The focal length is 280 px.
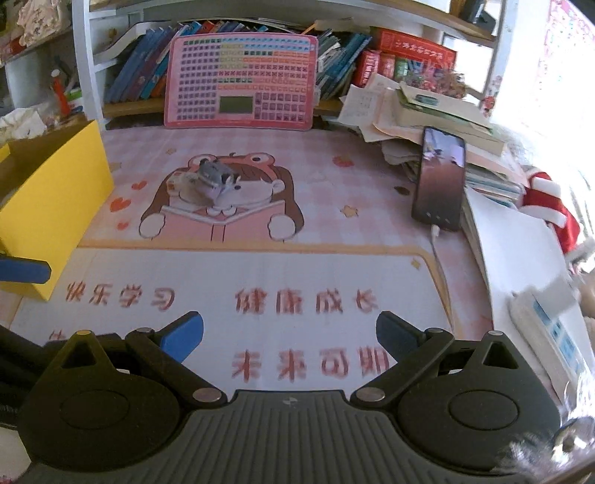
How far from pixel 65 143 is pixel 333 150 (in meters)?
0.430

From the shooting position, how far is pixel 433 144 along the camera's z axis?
0.358m

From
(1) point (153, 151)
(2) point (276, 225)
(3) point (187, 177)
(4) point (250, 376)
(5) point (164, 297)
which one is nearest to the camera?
(4) point (250, 376)

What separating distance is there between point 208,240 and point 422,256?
25.6cm

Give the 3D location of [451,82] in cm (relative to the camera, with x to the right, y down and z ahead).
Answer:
(38.5, -39.3, 48.6)

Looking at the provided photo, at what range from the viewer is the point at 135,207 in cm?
33.6

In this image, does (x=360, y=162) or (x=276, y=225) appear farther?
(x=360, y=162)

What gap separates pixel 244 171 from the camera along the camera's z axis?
41.1 centimetres

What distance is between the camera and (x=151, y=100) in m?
0.558

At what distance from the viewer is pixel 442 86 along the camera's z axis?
0.495m

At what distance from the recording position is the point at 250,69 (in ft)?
1.574

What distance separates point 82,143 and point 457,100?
65.1 cm

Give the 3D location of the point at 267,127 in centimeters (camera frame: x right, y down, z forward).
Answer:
(-4.1, -24.7, 53.0)

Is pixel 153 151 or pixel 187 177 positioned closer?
pixel 187 177

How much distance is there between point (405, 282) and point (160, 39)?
0.698m

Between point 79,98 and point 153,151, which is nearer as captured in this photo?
point 153,151

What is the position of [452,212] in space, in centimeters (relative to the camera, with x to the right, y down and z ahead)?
(22.6, -5.1, 33.4)

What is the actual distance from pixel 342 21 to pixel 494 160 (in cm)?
48.1

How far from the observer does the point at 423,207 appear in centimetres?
34.1

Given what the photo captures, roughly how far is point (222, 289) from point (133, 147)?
39.2 centimetres

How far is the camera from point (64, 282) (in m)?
0.241

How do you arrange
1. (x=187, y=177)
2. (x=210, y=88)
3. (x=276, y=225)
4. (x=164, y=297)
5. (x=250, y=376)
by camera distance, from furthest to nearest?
(x=210, y=88)
(x=187, y=177)
(x=276, y=225)
(x=164, y=297)
(x=250, y=376)

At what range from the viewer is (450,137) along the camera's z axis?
14.02 inches
